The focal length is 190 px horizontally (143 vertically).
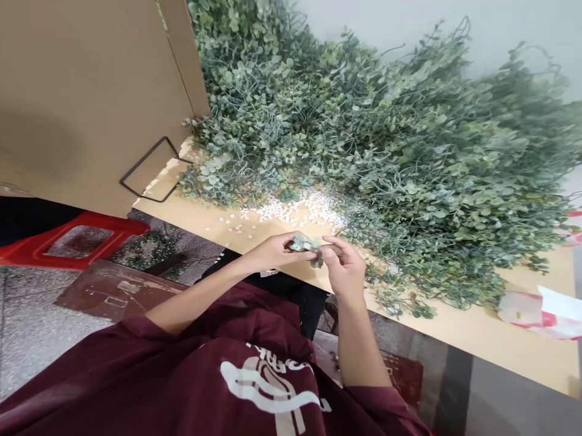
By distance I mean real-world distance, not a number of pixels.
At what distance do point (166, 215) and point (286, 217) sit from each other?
0.857 ft

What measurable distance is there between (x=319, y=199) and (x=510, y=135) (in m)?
0.316

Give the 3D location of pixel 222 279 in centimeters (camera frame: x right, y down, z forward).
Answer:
(-11.3, 13.5, 30.9)

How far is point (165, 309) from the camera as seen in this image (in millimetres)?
290

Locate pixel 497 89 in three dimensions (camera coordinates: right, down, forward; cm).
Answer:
(36.8, -30.5, 37.8)

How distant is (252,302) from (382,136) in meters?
0.582

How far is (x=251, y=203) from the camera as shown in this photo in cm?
42.7

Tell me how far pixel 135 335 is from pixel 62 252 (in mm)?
1245

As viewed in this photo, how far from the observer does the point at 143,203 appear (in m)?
0.387

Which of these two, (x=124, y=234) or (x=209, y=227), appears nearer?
(x=209, y=227)

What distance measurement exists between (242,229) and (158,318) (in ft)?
0.791

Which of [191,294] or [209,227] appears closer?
[191,294]

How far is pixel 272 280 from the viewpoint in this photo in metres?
0.553

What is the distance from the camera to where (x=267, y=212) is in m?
0.438

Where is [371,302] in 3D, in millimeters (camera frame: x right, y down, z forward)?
(175, 245, 439)

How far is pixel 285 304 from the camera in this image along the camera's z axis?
1.590ft

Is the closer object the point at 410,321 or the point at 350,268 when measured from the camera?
the point at 350,268

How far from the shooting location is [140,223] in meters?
1.017

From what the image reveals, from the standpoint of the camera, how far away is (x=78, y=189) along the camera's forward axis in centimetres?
27.3

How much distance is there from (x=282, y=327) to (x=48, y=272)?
4.601 feet

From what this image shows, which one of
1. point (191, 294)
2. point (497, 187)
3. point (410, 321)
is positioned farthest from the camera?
point (410, 321)

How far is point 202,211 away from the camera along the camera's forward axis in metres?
0.407

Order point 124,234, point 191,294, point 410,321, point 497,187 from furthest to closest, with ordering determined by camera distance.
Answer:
point 124,234, point 410,321, point 497,187, point 191,294
